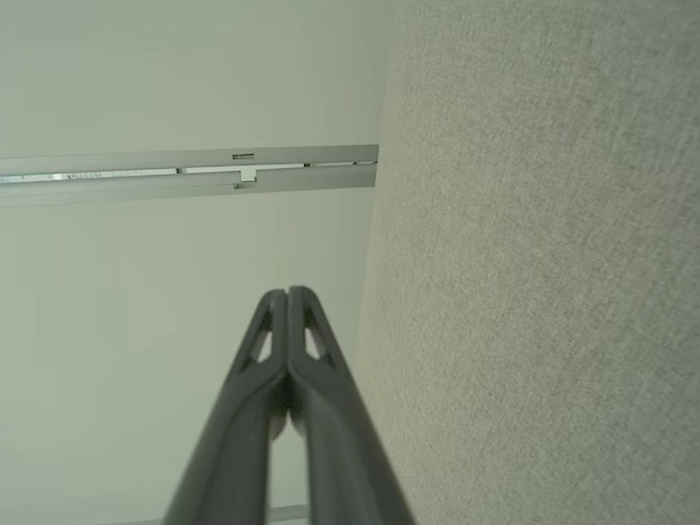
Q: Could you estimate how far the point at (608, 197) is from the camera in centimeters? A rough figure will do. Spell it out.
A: Eighteen centimetres.
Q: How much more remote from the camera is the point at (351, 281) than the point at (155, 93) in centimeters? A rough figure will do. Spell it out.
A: Twenty-four centimetres.
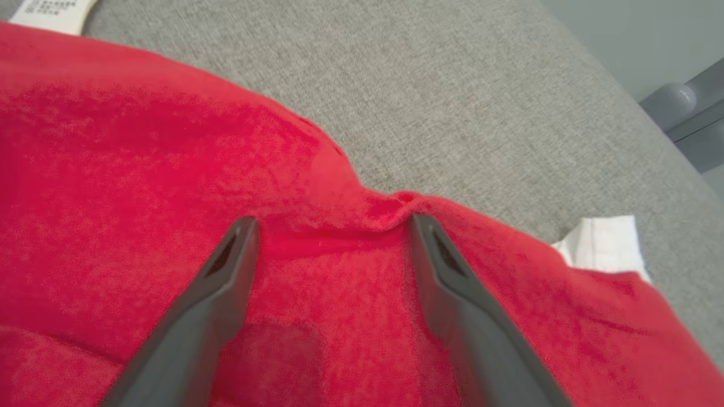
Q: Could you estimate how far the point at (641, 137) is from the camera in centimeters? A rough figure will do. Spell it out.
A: Twenty centimetres.
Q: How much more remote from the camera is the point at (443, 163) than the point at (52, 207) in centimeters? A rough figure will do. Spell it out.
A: Five centimetres.
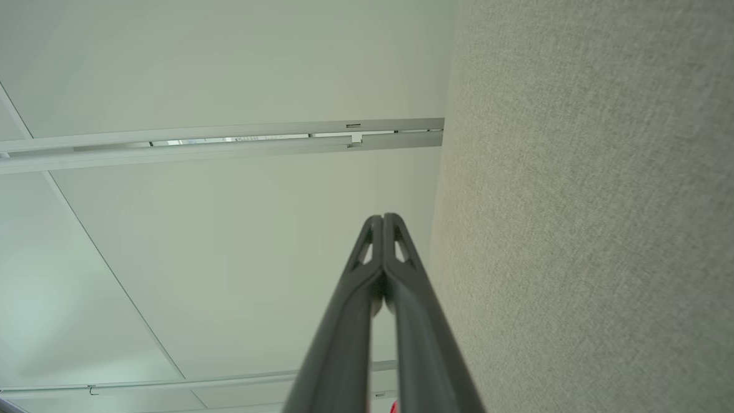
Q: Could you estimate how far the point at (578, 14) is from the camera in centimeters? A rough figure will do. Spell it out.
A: Sixteen centimetres.
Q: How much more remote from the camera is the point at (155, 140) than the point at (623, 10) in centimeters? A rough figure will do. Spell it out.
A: Fifty-seven centimetres.
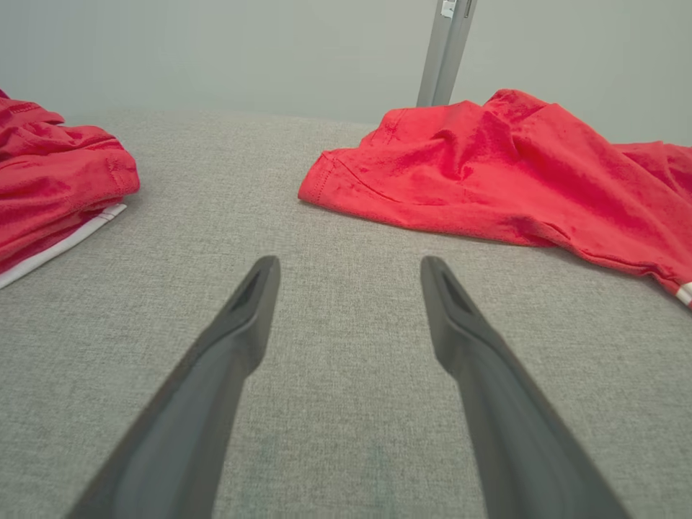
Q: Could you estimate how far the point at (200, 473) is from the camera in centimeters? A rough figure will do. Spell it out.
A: Six centimetres.
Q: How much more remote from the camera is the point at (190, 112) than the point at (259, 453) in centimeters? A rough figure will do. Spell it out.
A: Twenty-seven centimetres.
